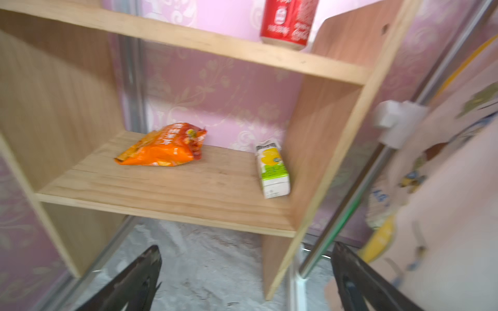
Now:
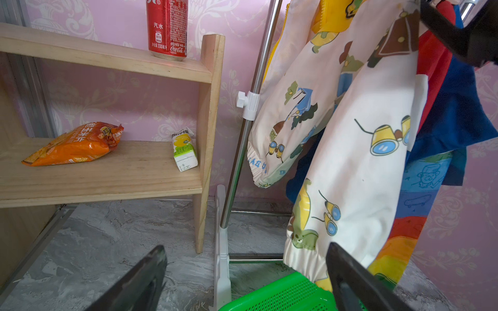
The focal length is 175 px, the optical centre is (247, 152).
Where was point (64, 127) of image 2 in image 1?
[155, 123]
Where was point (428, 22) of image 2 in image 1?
moved
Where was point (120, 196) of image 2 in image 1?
[197, 221]
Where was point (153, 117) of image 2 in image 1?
[236, 122]
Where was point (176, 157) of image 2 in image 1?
[265, 180]
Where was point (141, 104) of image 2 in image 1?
[226, 106]
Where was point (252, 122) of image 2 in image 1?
[397, 149]
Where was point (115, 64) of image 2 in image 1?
[230, 50]
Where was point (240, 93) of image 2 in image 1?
[391, 104]
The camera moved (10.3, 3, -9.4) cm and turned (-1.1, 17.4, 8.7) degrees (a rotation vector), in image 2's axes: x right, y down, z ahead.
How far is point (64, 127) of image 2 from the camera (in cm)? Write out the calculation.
In image 1: (155, 123)
Lens distortion: small
Without the rotation = (155, 123) rotated by (1.1, -17.4, -8.7) degrees = (66, 134)
Parallax in y = 134 - 127 = 7 px, too small to triangulate
Depth: about 47.4 cm
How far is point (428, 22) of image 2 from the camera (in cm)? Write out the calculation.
In image 1: it moved, so can't triangulate
Depth: about 15.5 cm
